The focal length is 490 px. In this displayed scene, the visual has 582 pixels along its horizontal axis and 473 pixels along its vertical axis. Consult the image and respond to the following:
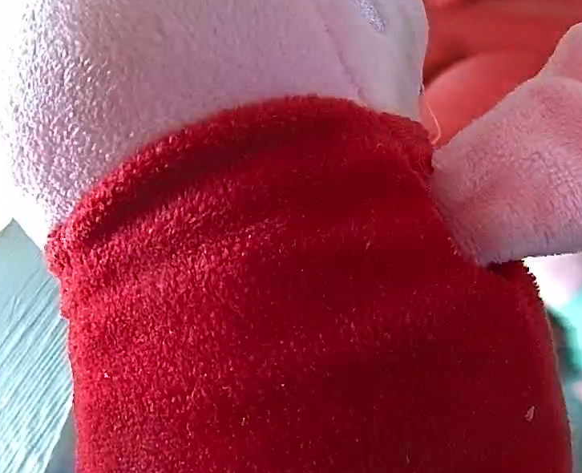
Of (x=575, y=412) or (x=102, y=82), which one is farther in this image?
(x=575, y=412)

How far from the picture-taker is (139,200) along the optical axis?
0.232 ft

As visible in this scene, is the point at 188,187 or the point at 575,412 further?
the point at 575,412

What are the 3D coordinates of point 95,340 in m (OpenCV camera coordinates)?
(-0.031, 0.016, 0.073)

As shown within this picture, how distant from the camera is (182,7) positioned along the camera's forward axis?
0.242 ft

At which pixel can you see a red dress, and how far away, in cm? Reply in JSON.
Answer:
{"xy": [304, 346], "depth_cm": 6.3}

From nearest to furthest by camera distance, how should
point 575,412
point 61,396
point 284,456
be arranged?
point 284,456, point 575,412, point 61,396

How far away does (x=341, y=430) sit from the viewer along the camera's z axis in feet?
0.194

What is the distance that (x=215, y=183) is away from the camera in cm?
7.0

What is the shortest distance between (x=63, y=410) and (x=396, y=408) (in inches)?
20.70

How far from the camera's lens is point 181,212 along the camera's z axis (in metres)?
0.070

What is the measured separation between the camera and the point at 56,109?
0.074m

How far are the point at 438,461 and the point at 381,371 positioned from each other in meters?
0.014

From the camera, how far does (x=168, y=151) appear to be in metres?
0.070

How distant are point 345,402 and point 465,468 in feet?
0.062

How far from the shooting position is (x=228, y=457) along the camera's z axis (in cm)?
5.9

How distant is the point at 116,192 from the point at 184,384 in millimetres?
30

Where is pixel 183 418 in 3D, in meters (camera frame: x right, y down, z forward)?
(-0.015, 0.024, 0.063)
